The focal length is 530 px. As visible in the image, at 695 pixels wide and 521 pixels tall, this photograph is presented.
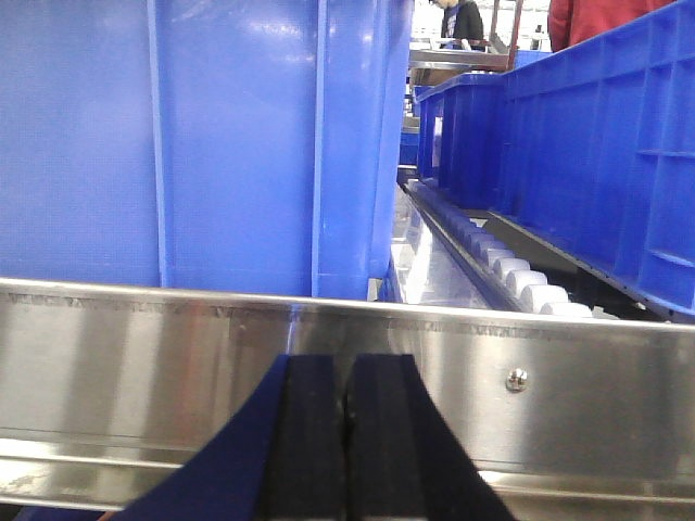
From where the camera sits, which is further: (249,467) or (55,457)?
(55,457)

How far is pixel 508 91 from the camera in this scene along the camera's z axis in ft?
1.885

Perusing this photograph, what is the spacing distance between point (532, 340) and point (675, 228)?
12.1 cm

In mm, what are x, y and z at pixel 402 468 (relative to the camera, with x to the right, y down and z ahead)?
(10, 32, 75)

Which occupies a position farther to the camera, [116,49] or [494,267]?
[494,267]

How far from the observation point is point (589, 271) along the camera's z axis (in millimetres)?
341

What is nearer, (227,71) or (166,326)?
(227,71)

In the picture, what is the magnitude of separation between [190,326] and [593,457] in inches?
7.11

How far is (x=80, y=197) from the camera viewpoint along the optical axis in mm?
227

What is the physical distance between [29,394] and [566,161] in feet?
1.229

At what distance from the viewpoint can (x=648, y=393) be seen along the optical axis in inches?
8.77

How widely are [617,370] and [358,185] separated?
131mm

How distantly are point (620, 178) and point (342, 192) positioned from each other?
0.597 feet

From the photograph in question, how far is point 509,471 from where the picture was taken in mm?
223

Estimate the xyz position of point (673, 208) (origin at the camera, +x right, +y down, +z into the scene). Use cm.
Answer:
(17.1, -1.4, 27.2)

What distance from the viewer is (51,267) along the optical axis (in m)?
0.231

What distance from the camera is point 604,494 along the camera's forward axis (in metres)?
0.242

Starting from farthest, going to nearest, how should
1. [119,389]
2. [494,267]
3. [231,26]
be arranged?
1. [494,267]
2. [119,389]
3. [231,26]

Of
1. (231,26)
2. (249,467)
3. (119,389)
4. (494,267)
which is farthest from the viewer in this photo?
(494,267)

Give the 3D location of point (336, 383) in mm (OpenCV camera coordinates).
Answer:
(0, 27, 99)

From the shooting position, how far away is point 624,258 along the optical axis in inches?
11.98

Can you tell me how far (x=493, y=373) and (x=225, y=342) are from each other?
115mm

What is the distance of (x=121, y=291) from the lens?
208mm
